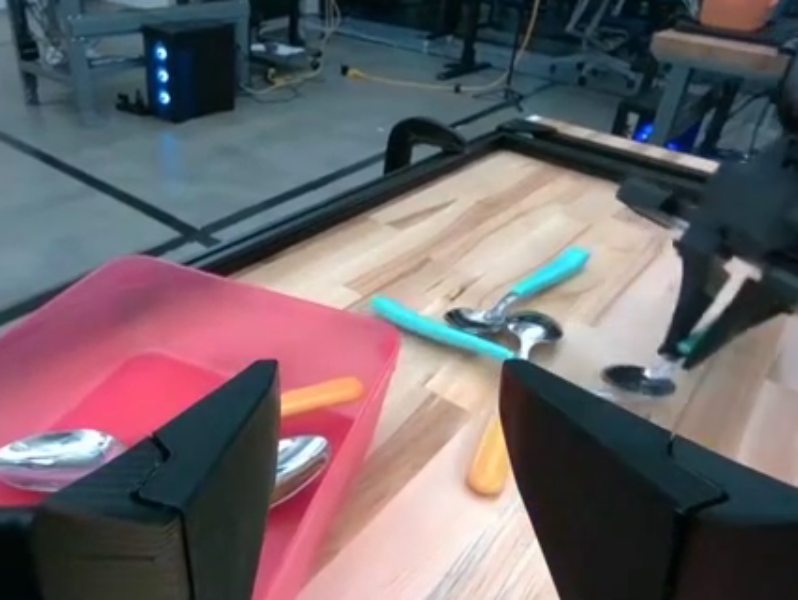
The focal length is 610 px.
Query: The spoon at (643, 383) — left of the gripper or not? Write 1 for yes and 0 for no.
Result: 0
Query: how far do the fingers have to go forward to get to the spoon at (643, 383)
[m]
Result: 0.243 m
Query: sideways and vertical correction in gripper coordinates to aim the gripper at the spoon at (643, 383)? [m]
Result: right 0.186 m; down 0.137 m
